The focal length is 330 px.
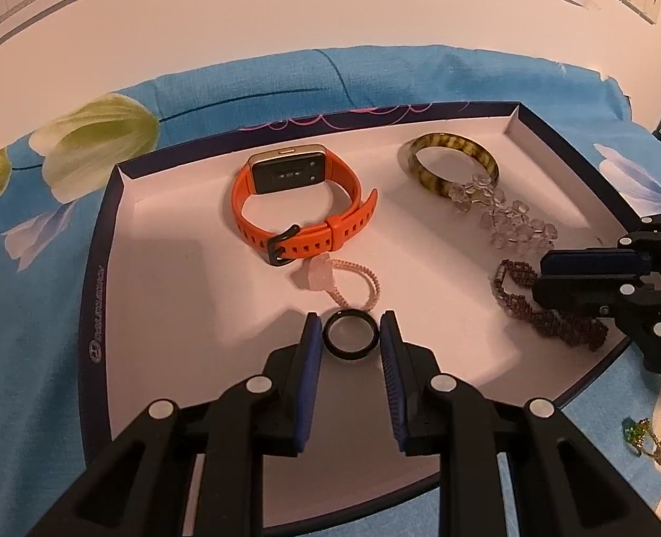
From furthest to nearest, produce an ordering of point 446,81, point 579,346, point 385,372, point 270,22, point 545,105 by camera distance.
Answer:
point 545,105 > point 446,81 > point 270,22 > point 579,346 > point 385,372

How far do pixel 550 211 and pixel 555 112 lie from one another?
19.1cm

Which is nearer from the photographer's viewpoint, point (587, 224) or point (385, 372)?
point (385, 372)

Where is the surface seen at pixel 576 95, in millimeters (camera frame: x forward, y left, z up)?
(297, -328, 223)

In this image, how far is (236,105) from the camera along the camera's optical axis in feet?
0.714

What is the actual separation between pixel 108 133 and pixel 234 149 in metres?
0.125

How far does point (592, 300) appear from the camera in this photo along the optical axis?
0.106 m

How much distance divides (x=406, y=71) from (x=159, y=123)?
0.207 metres

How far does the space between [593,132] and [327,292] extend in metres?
0.351

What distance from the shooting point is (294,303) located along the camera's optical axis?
0.462 ft

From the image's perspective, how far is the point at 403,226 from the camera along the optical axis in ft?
0.547

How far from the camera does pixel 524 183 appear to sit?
0.628ft

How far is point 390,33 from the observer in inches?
8.89

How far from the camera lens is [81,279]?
0.143 meters

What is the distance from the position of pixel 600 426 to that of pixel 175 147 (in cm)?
26.7

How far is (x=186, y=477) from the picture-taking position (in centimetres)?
6.2

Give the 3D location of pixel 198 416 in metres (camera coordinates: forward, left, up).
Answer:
(0.075, 0.035, -0.039)

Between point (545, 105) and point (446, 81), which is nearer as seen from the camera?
point (446, 81)

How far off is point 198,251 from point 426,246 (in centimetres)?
11.5

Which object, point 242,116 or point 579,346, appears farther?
point 242,116

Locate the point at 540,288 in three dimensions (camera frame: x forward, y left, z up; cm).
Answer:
(12.9, -9.6, -1.1)

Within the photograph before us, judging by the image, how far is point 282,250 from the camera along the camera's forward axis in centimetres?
14.4

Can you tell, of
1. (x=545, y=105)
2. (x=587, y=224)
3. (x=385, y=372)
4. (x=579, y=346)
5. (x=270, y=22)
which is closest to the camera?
(x=385, y=372)
